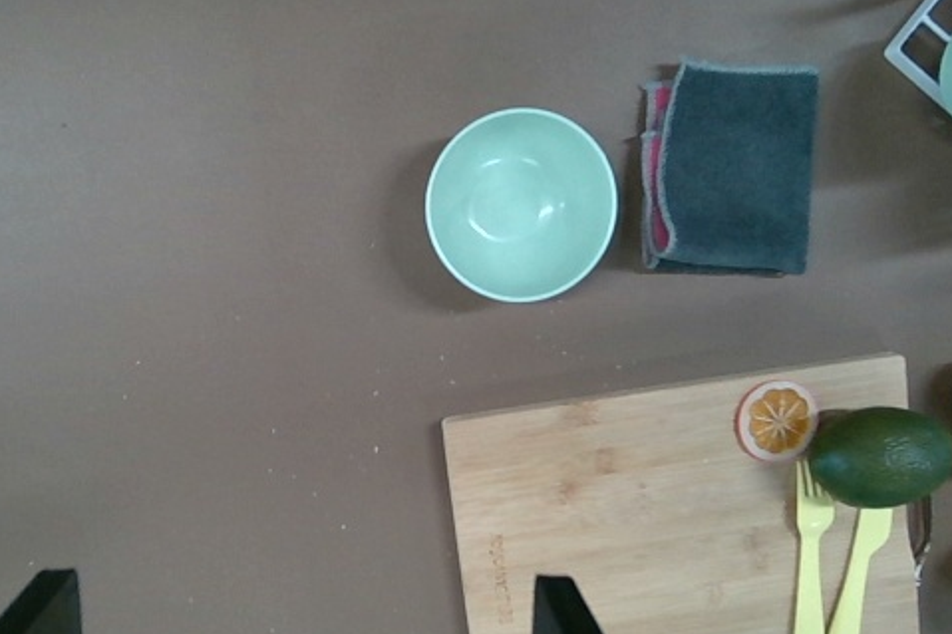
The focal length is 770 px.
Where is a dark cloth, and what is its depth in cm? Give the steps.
Location: (736, 163)
Edge pixels: (721, 272), (732, 66)
Size in the image = sqrt((732 - 721)^2 + (272 - 66)^2) = 206 px
Real size ≈ 13.9 cm
Depth = focal length * real size / size in the image = 770 * 13.9 / 206 = 52.0 cm
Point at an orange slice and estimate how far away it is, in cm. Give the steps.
Location: (776, 418)
Edge pixels: (735, 412), (815, 428)
Size in the image = sqrt((815 - 735)^2 + (428 - 412)^2) = 82 px
Real size ≈ 5.8 cm
Depth = focal length * real size / size in the image = 770 * 5.8 / 82 = 54.5 cm
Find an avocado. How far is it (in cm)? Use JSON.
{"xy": [881, 456], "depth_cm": 48.3}
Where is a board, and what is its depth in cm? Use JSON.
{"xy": [658, 529], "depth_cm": 54.8}
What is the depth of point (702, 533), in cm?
54.9
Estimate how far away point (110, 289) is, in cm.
53.5
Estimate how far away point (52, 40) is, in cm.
51.4
